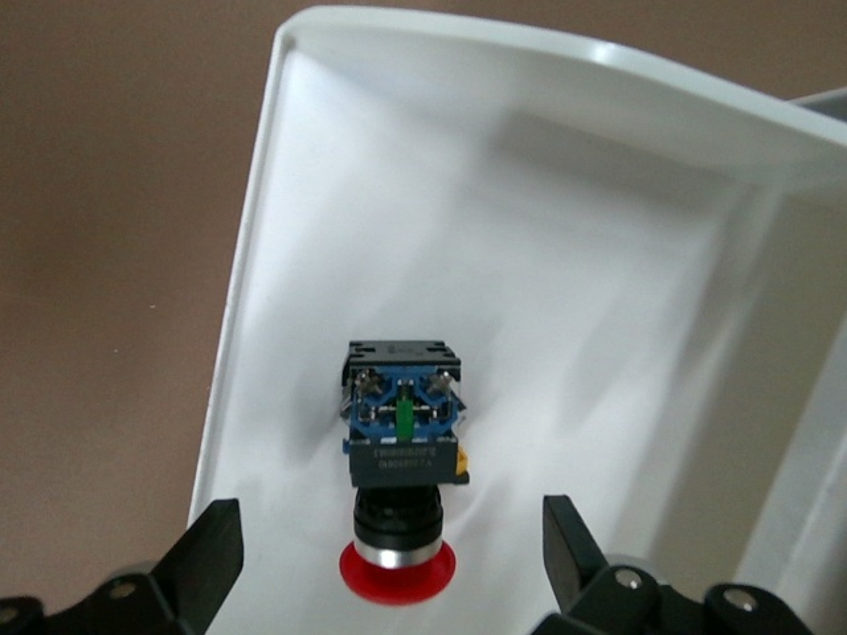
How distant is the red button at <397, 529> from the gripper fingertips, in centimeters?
Around 0.8 centimeters, I'd say.
